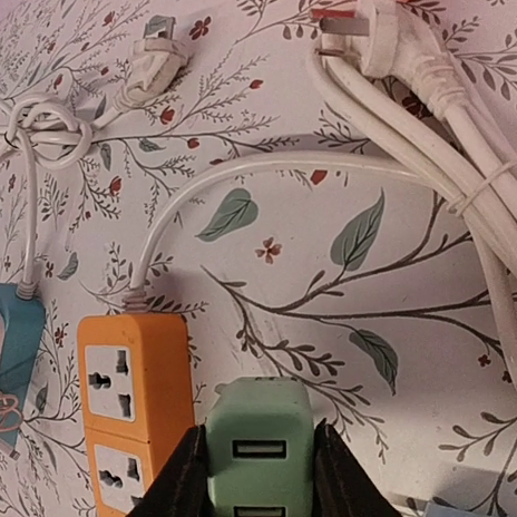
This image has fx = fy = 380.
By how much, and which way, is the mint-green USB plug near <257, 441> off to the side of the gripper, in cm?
left 0.1 centimetres
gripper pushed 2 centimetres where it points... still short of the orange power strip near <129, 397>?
yep
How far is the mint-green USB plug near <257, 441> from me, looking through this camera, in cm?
7.9 centimetres
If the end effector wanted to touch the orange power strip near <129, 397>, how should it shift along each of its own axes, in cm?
left 5.7 centimetres, down 3.8 centimetres, forward 4.9 centimetres
